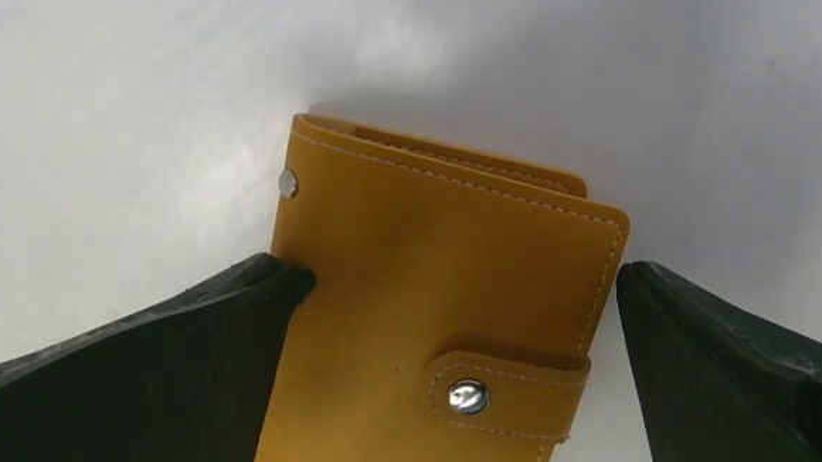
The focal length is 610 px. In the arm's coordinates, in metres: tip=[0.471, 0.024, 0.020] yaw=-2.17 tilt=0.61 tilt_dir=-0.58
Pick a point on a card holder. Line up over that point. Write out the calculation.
Card holder: at (458, 247)
Spot straight below the gripper: (454, 273)
Offset right in the picture ≈ 0.001 m
Offset up in the picture ≈ 0.011 m
Picture right, in the arm's axes = (cos(yaw), sin(yaw)) = (cos(-2.17), sin(-2.17)) = (-0.564, -0.826)
Picture up, in the arm's axes = (-sin(yaw), cos(yaw)) = (0.826, -0.564)
Move = offset right * picture right + offset up * picture up = 0.001 * (-0.564, -0.826) + 0.011 * (0.826, -0.564) = (0.009, -0.007) m
Target = tip + move = (0.471, 0.024) + (0.009, -0.007) = (0.480, 0.017) m
Distance to move = sqrt(0.009^2 + (-0.007)^2) = 0.011 m
Lined up already (within 0.02 m)? 0.011 < 0.02, so yes
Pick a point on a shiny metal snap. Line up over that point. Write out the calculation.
Shiny metal snap: at (466, 393)
Spot straight below the gripper: (454, 273)
Offset right in the picture ≈ 0.004 m
Offset up in the picture ≈ -0.023 m
Picture right, in the arm's axes = (cos(yaw), sin(yaw)) = (cos(-2.17), sin(-2.17)) = (-0.564, -0.826)
Picture up, in the arm's axes = (-sin(yaw), cos(yaw)) = (0.826, -0.564)
Move = offset right * picture right + offset up * picture up = 0.004 * (-0.564, -0.826) + (-0.023) * (0.826, -0.564) = (-0.021, 0.010) m
Target = tip + move = (0.471, 0.024) + (-0.021, 0.010) = (0.450, 0.034) m
Distance to move = sqrt((-0.021)^2 + 0.010^2) = 0.023 m
Lined up already (within 0.02 m)? 0.023 >= 0.02, so no
